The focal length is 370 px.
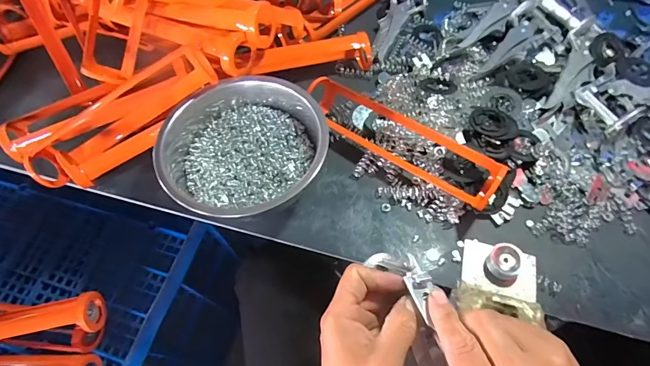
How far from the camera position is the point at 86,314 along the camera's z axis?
1.615 ft

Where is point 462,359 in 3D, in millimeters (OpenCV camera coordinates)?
(83, 107, 222)

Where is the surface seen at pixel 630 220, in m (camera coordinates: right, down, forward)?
(0.343, 0.042, 0.411)

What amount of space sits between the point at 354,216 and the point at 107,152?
12.78 inches

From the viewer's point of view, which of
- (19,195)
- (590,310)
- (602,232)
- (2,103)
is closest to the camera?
(590,310)

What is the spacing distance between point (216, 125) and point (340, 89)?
6.47 inches

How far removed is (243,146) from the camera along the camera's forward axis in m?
0.457

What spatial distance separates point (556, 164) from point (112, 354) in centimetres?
66.1

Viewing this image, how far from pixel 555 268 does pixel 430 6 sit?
1.552ft

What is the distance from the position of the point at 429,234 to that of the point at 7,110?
62.2 centimetres

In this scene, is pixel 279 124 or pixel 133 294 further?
pixel 133 294

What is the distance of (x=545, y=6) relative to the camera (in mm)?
538

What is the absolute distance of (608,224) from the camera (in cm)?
41.1

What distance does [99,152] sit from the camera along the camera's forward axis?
46.6 cm

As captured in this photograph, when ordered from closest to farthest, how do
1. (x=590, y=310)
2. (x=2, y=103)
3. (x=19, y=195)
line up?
(x=590, y=310) → (x=2, y=103) → (x=19, y=195)

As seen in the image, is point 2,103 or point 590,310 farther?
point 2,103

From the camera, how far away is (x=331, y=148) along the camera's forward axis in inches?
18.78

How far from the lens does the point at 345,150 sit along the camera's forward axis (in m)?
0.479

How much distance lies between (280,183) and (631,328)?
0.387m

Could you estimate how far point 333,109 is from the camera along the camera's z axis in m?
0.502

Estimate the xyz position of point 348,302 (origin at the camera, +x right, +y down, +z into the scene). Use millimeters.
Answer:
(17, 86, 264)

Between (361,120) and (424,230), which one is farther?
(361,120)

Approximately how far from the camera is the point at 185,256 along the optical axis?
60.9 cm
